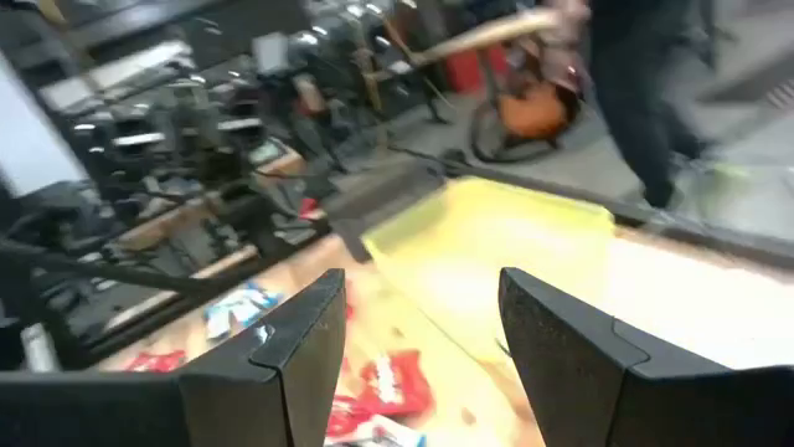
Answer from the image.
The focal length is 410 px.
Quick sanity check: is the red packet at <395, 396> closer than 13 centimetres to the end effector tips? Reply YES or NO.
NO
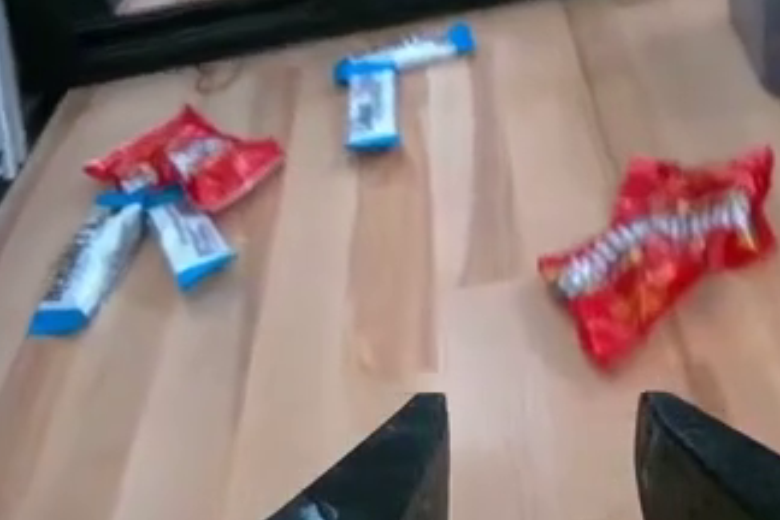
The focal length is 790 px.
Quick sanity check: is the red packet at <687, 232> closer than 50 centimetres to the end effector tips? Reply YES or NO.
YES
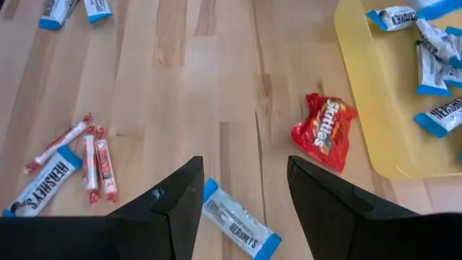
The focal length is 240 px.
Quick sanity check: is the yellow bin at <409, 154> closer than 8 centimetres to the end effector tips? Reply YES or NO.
NO
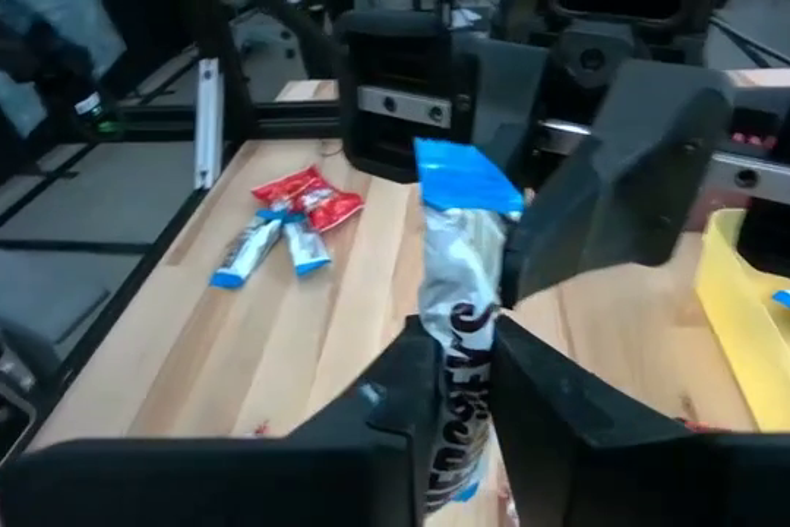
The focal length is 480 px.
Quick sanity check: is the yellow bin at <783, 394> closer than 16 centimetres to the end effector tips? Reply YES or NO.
NO
